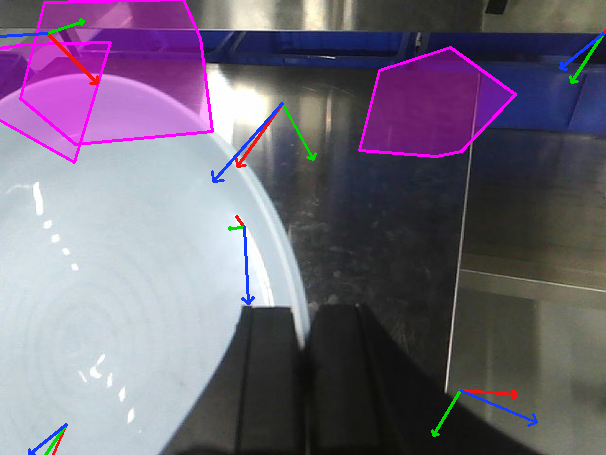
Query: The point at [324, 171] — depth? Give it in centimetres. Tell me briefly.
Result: It's 44.0 centimeters away.
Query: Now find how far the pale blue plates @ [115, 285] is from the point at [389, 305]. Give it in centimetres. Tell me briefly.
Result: Looks like 21.3 centimeters.
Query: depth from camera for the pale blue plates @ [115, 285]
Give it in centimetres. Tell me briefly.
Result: Close to 16.2 centimeters.
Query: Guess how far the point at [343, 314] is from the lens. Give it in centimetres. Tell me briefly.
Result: Depth: 10.6 centimeters.
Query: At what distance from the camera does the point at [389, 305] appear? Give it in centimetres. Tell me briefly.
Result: About 32.9 centimeters.
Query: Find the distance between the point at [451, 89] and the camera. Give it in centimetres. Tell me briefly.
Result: That's 49.3 centimeters.
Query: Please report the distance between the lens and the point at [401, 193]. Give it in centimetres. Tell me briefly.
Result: Somewhere near 40.2 centimeters.
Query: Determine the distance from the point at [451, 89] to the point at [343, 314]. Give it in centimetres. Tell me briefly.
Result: 44.0 centimeters
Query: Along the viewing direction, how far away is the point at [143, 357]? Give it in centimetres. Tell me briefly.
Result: Close to 15.4 centimeters.
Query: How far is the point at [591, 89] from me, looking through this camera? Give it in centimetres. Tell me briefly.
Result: It's about 92.9 centimeters away.
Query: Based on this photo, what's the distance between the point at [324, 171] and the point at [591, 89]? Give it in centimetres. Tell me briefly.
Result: Roughly 76.1 centimeters in a straight line.
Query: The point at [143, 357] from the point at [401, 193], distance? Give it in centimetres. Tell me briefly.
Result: Around 29.1 centimeters.
